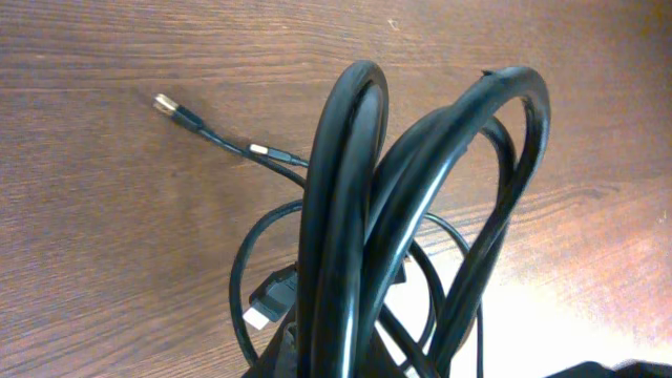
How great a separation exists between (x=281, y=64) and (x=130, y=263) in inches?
7.08

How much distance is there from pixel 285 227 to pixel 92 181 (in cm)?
12.6

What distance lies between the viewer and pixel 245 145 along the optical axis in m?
0.251

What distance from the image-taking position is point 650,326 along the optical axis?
45.6 cm

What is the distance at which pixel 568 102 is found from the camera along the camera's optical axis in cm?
44.3

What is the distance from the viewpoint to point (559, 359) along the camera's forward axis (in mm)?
368

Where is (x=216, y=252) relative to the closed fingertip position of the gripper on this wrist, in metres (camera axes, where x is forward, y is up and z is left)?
(0.138, -0.009, 0.081)

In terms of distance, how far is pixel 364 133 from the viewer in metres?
0.072

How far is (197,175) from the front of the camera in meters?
0.234

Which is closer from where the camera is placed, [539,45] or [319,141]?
[319,141]

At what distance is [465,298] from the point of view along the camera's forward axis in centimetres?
12.7

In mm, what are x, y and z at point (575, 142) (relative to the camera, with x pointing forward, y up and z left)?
(438, 62, -310)

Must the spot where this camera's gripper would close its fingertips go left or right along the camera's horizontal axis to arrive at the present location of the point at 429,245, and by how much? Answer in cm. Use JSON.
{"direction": "right", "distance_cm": 8.6}

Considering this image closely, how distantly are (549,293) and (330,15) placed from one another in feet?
1.216

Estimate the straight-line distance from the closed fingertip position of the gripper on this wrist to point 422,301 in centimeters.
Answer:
22.9

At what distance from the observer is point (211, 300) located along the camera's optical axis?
22.7 cm

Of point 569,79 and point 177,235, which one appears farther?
point 569,79

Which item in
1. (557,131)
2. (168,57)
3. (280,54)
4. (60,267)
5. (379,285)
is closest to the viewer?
(379,285)

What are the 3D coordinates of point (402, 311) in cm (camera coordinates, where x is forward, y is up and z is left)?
(29.1, -10.4, -5.6)

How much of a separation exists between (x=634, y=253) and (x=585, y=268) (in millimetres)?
119

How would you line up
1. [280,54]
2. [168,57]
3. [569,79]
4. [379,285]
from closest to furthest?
[379,285] < [168,57] < [280,54] < [569,79]

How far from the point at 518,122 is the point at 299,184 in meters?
0.280

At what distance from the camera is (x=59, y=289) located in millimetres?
194

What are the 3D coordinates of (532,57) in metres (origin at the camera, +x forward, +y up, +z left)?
(0.422, 0.166, -0.245)

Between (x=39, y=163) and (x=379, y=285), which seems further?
(x=39, y=163)

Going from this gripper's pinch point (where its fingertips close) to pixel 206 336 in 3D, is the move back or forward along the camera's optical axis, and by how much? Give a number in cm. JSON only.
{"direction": "forward", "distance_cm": 12.8}

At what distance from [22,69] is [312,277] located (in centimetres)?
24.2
